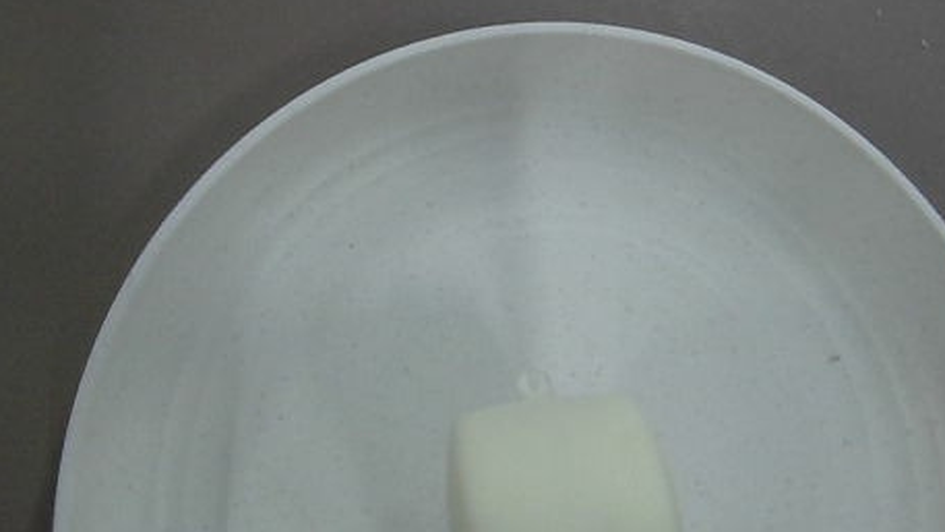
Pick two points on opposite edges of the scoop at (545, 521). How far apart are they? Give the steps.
Physical size ~ 3.0 cm
Edges: (454, 528), (676, 511)
Size in pixels = sqrt((676 - 454)**2 + (528 - 511)**2) = 223 px
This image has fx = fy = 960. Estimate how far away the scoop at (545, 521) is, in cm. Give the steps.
Depth = focal length * physical size / size in pixels = 960 * 3.0 / 223 = 12.9 cm
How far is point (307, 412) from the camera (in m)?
0.207
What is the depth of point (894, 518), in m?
0.213
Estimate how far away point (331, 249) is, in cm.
21.6
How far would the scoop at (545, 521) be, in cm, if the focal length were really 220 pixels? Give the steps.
Depth = focal length * physical size / size in pixels = 220 * 3.0 / 223 = 3.0 cm
